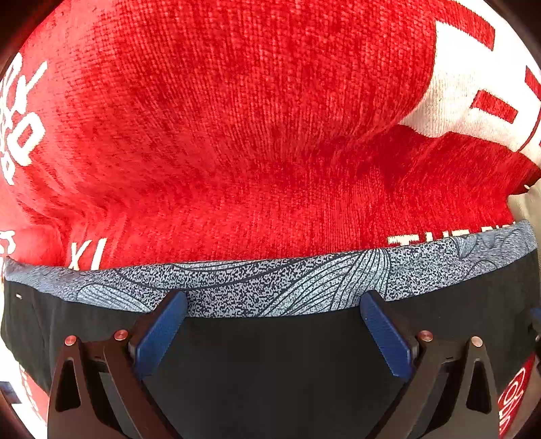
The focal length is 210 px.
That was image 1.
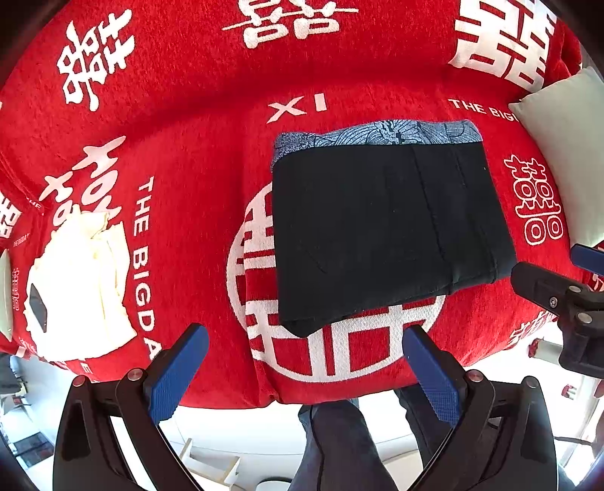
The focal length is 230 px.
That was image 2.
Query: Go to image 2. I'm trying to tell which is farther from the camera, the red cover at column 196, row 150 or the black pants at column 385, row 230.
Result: red cover
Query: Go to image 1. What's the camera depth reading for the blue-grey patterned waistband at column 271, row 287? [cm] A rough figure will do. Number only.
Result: 12
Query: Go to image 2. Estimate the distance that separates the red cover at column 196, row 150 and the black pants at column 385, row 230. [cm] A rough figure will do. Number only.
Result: 33
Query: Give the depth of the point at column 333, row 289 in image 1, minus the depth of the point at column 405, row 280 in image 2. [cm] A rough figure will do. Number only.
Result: -8
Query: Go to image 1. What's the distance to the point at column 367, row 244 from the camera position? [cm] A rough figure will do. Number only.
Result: 13
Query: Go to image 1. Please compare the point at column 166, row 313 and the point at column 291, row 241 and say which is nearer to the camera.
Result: point at column 166, row 313
